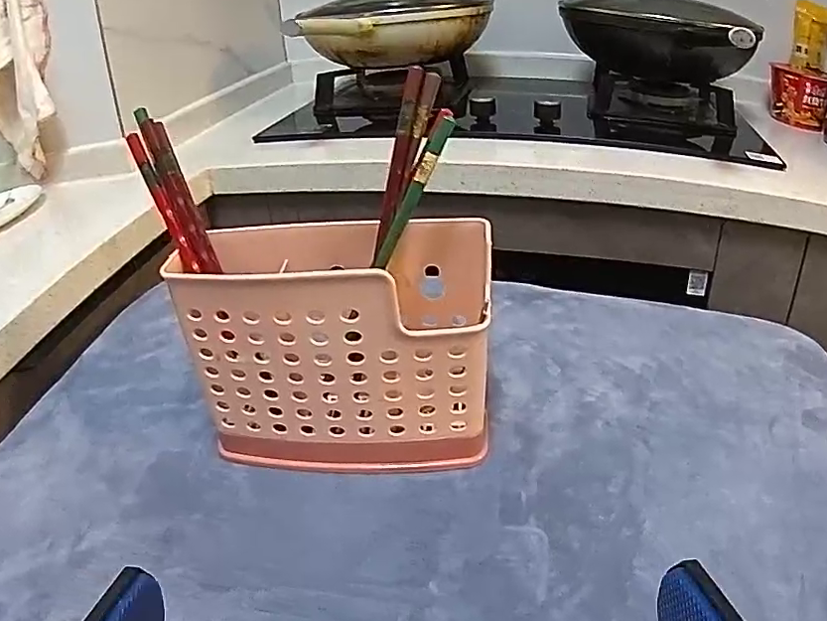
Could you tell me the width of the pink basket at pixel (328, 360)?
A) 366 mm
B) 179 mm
B)
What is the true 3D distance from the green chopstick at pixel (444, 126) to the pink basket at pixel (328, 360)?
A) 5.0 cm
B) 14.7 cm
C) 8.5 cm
B)
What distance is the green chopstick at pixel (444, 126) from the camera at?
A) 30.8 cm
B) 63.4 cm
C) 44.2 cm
A)
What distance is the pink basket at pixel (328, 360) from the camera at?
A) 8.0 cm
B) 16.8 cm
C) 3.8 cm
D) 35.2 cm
D)
